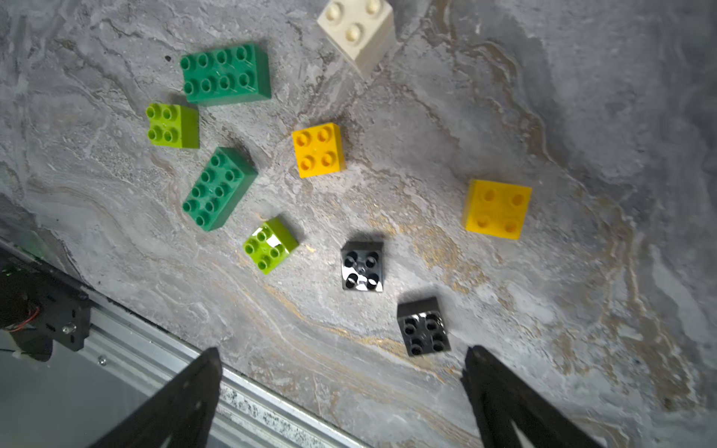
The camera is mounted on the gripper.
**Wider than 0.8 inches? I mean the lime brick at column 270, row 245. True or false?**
True

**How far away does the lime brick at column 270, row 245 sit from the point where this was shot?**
203 millimeters

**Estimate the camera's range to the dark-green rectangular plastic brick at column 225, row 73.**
186 millimeters

